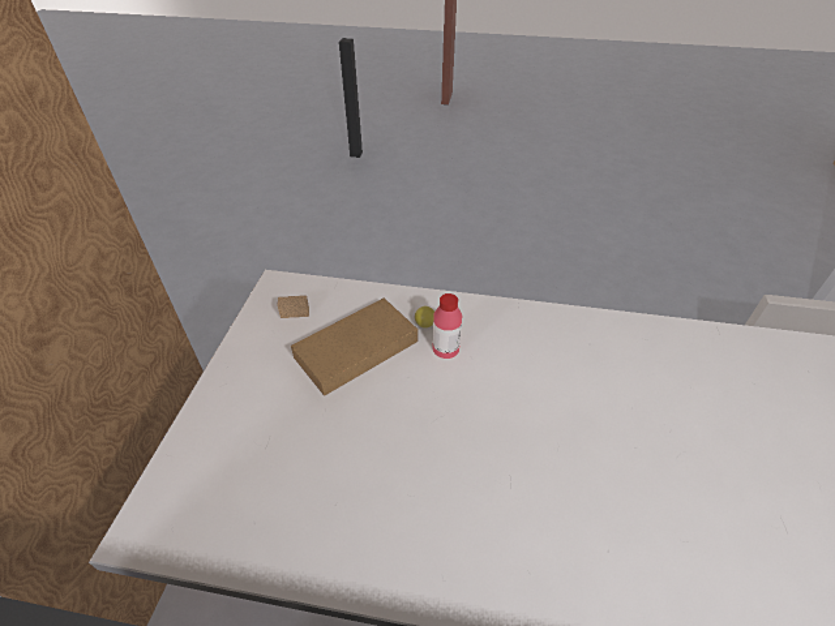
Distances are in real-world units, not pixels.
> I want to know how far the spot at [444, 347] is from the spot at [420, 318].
Approximately 7.7 centimetres.
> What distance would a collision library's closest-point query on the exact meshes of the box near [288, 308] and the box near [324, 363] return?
Approximately 7.3 centimetres.
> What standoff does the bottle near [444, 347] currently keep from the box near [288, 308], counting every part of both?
Approximately 24.1 centimetres.
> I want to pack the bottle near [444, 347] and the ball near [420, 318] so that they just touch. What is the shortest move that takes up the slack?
Approximately 2.5 centimetres.
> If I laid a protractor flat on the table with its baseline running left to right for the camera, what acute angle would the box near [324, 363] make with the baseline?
Approximately 38 deg.
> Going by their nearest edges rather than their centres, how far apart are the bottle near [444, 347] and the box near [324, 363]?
Approximately 2.8 centimetres.
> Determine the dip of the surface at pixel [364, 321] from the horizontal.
Approximately 0 deg.
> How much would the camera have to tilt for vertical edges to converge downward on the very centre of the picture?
Approximately 45 deg.
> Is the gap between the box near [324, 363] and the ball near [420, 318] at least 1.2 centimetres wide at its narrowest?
Yes.
